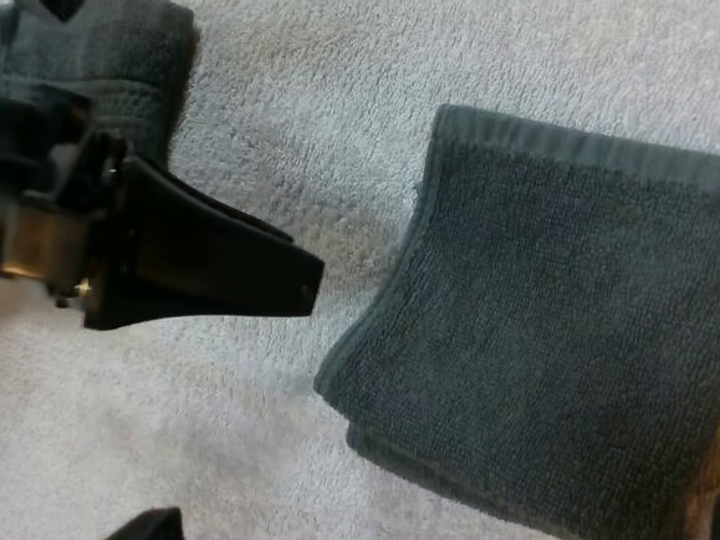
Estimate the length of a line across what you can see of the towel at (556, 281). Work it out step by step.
Actual span ≈ 15.6 cm
Opposite edges: (485, 507), (602, 136)
Span in pixels = √((602 − 485)² + (507 − 136)²) = 389 px
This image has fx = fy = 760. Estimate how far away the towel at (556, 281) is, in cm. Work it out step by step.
Depth = focal length × actual span ÷ span in pixels = 760 × 15.6 ÷ 389 = 30.5 cm
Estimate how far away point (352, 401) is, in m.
0.33
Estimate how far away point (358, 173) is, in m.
0.37
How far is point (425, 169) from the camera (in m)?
0.34
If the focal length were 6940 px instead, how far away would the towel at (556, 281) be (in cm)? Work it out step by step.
Depth = focal length × actual span ÷ span in pixels = 6940 × 15.6 ÷ 389 = 278.3 cm
